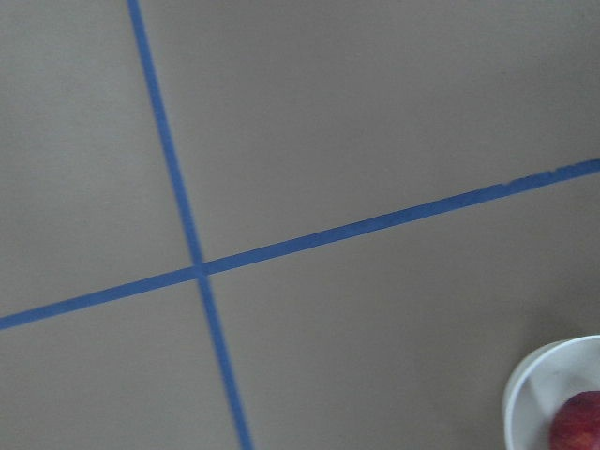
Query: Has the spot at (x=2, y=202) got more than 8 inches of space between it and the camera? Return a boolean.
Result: true
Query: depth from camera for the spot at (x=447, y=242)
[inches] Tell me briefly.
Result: 12.3 inches, roughly.
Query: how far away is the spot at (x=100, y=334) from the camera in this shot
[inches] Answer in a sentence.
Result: It's roughly 13.6 inches from the lens.
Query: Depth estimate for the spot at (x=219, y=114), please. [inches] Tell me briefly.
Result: Approximately 13.6 inches.
